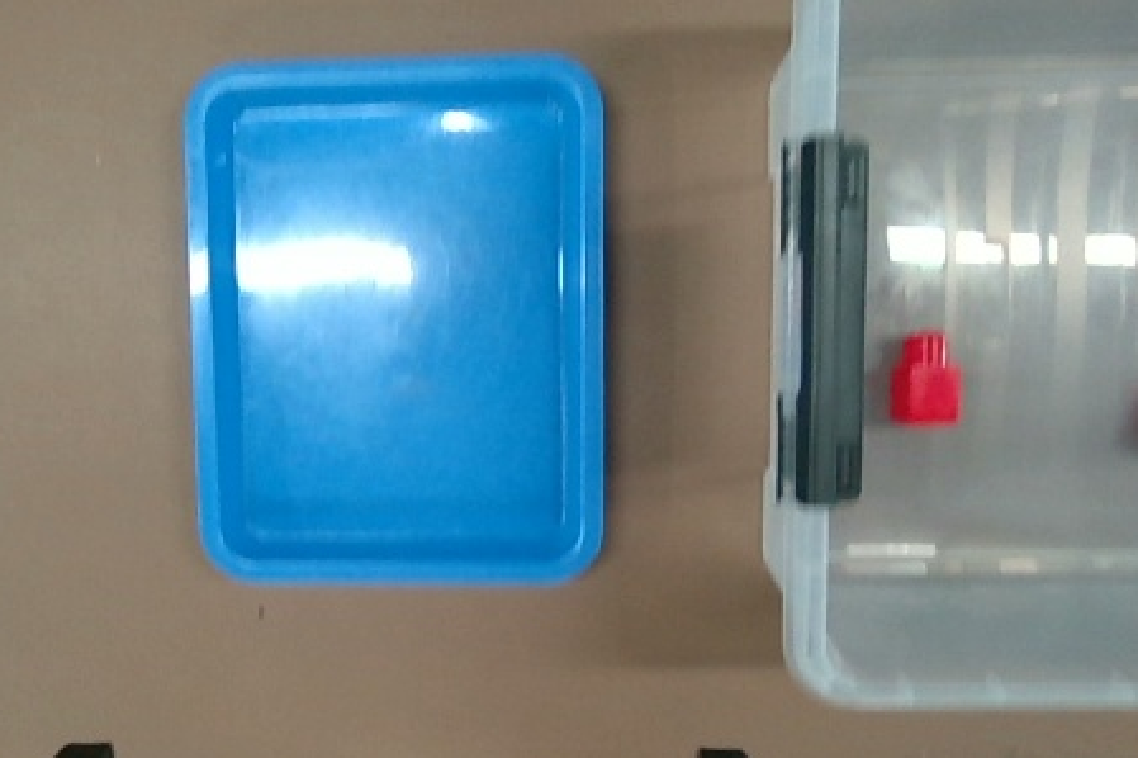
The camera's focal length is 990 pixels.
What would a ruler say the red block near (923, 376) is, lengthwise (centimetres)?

Approx. 6 centimetres

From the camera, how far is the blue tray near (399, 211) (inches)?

Approx. 25 inches

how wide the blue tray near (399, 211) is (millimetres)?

Approx. 261 millimetres

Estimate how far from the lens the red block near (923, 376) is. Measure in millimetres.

Approx. 602 millimetres

